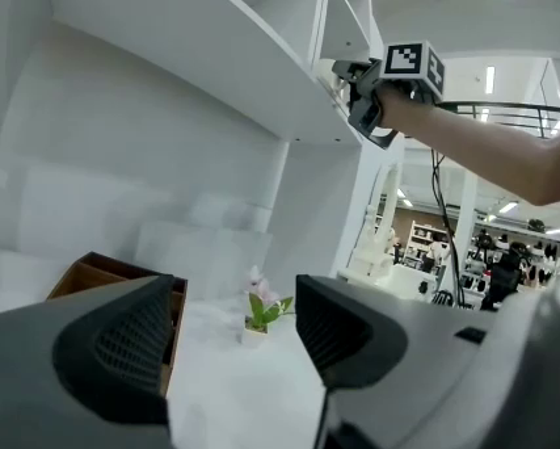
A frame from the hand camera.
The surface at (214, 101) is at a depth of 15.5 inches.
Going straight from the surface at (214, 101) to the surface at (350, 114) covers 12.3 inches.
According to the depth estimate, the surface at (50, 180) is 7.8 inches from the camera.
